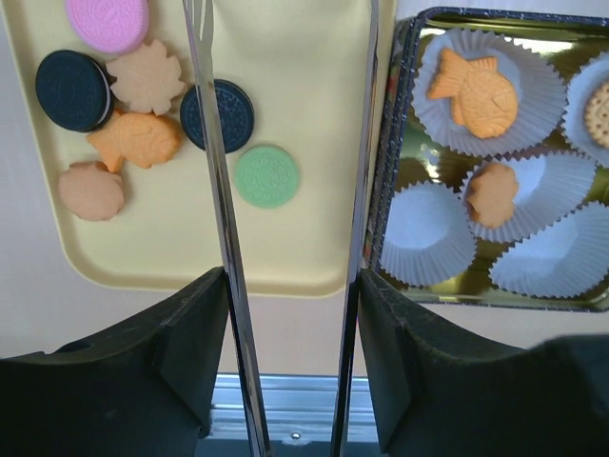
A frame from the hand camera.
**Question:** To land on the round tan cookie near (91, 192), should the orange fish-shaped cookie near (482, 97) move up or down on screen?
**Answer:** down

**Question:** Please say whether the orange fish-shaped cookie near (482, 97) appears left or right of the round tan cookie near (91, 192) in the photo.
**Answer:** right

